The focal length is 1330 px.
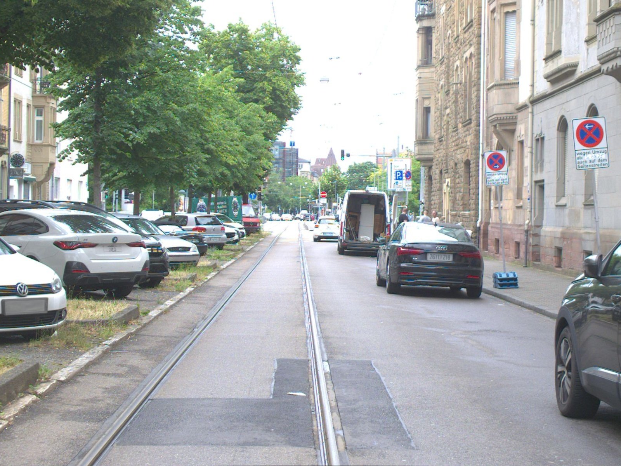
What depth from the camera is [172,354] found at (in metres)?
14.0

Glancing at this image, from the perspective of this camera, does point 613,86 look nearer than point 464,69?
Yes

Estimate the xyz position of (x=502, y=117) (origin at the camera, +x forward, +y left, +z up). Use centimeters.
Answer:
(4152, -600, 359)

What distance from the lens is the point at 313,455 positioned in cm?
831

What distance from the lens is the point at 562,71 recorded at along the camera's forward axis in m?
33.5

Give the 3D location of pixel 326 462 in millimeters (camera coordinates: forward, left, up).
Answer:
(8114, -101, -1389)

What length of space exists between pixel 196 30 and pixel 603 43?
11422 mm

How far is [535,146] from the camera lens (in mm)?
39946

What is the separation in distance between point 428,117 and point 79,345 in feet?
177

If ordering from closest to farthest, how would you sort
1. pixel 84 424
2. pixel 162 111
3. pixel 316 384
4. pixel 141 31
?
pixel 84 424 < pixel 316 384 < pixel 141 31 < pixel 162 111

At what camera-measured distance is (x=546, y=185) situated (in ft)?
122

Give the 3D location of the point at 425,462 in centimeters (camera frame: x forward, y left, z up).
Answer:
(809, -70, -139)

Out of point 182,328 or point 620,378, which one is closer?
point 620,378

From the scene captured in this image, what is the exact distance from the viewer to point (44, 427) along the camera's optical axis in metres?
9.09

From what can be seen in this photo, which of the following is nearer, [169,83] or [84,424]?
[84,424]

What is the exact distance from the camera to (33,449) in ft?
27.2

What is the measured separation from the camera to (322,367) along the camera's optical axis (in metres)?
13.1

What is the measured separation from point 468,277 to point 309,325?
815 centimetres

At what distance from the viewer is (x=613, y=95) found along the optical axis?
2898 cm

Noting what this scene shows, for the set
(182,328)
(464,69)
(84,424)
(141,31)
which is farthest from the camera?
(464,69)

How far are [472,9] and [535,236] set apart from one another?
1687 cm

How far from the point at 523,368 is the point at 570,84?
21.4 m

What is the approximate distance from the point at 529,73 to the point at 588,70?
8.32 m
